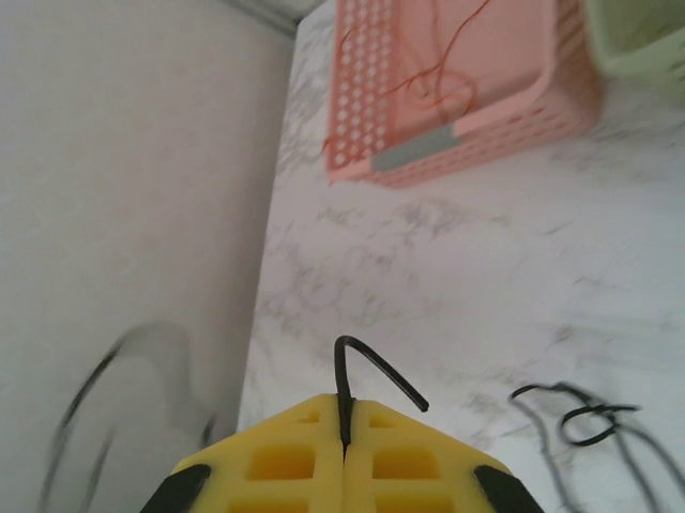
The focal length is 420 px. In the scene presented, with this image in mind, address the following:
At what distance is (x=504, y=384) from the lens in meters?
0.303

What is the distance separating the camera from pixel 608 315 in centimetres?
25.6

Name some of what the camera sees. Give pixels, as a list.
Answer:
- held cable (340, 374)

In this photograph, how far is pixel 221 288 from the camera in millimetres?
668

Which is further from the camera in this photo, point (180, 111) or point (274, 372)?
point (180, 111)

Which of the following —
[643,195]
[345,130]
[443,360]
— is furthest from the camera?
[345,130]

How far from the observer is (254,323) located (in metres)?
0.638

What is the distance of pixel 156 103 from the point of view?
0.610m

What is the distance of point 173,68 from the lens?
24.56 inches

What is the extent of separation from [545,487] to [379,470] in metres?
0.260

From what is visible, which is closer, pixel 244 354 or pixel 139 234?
pixel 139 234

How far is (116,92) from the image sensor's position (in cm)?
57.8

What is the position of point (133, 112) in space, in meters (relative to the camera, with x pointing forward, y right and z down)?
(0.592, -0.296, -0.208)

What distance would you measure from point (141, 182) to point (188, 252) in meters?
0.120

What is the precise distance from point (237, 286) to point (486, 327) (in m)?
0.457

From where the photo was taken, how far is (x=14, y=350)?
0.514m

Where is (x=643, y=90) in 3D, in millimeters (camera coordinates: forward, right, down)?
(259, 186, -105)

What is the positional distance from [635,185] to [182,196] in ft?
1.856
